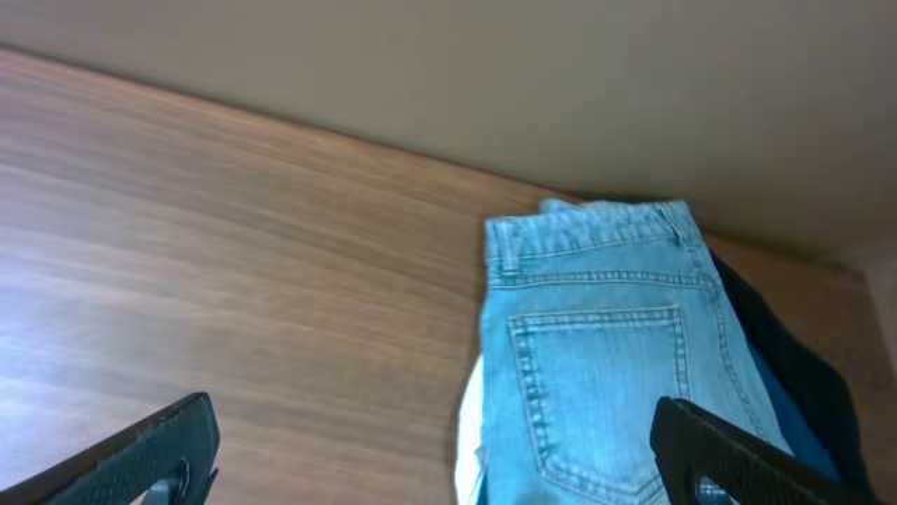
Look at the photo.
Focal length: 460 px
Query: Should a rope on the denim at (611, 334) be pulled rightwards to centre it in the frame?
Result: no
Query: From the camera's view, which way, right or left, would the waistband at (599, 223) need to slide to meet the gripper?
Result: left
